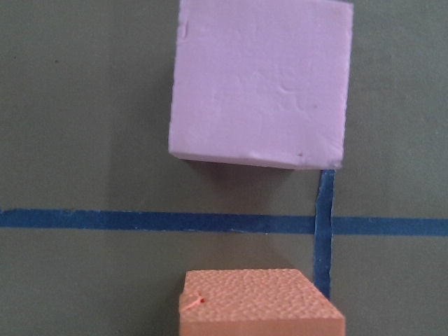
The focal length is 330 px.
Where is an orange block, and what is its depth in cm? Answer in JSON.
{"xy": [259, 304], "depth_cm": 12.7}
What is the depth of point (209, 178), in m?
0.171
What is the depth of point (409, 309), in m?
0.178
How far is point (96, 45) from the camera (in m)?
0.167
